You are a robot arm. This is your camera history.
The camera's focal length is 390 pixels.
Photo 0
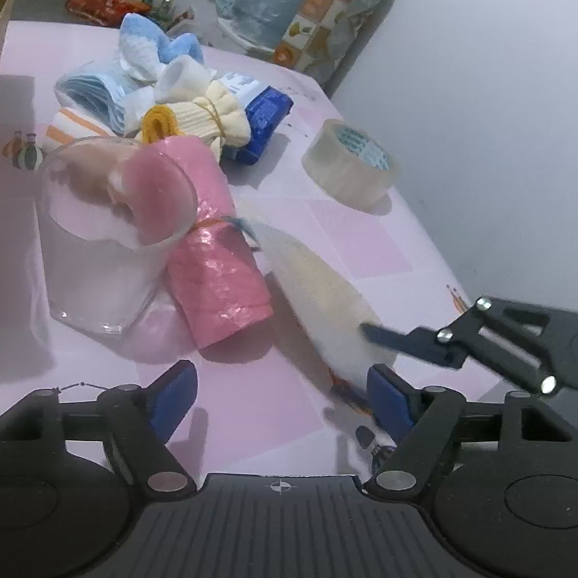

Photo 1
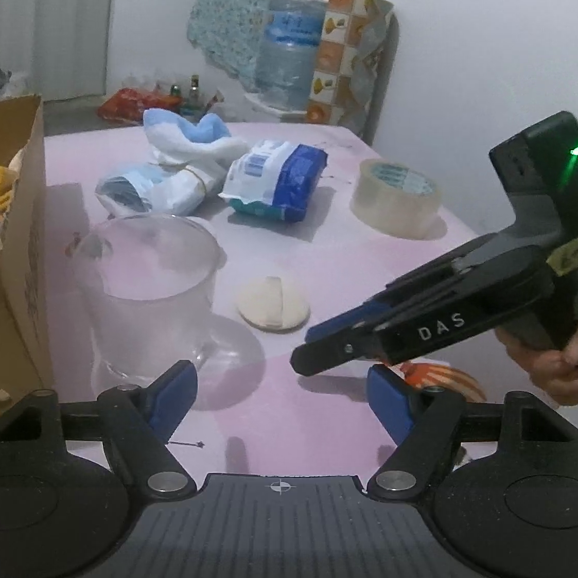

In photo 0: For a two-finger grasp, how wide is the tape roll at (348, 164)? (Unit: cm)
From the image, the width of the tape roll at (348, 164) is estimated at 9.5 centimetres.
